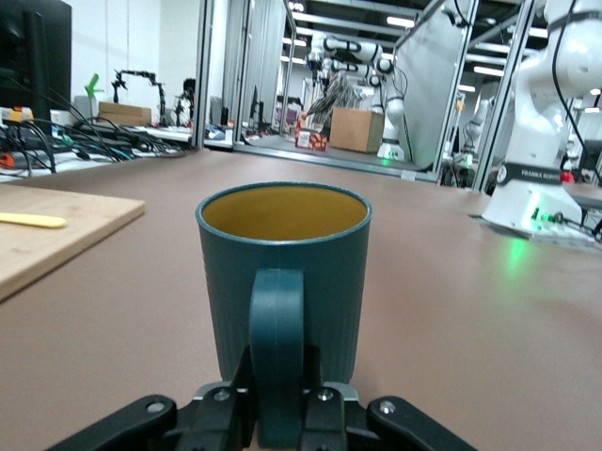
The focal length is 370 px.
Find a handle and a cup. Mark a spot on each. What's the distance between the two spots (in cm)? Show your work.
Handle: pixel (277, 298), depth ≈ 11.4 cm
Cup: pixel (285, 243), depth ≈ 12.4 cm
Offset across the image ≈ 1.7 cm
Depth offset = 12.4 - 11.4 = 1.0 cm
Distance = √(offset across the image² + depth offset²) = √(1.7² + 1.0²) = 2.0 cm
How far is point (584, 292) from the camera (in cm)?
49.1
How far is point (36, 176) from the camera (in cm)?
68.5
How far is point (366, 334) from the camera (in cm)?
31.0
